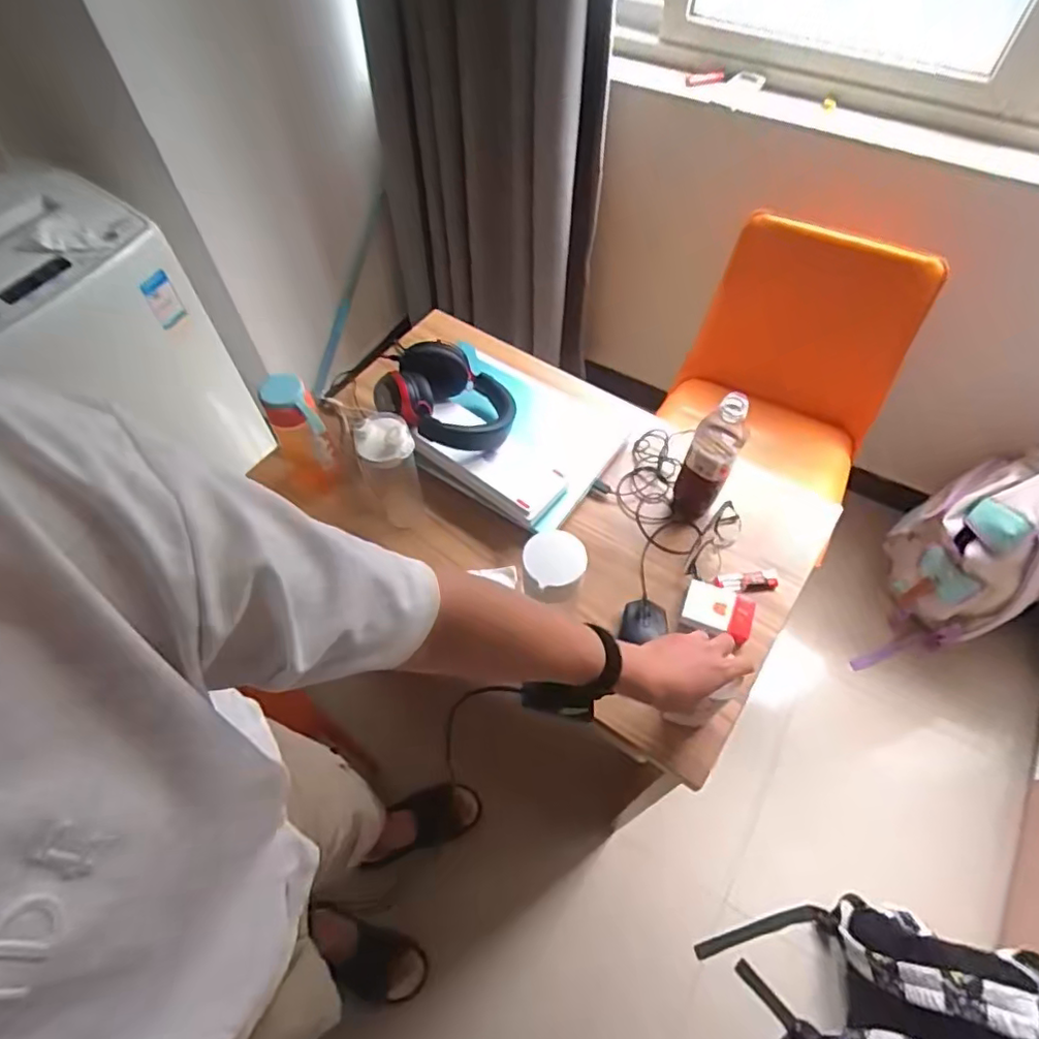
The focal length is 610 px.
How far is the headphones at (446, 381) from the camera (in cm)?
91.9
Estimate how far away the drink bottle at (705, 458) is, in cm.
83.5
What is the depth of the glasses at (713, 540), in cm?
87.7
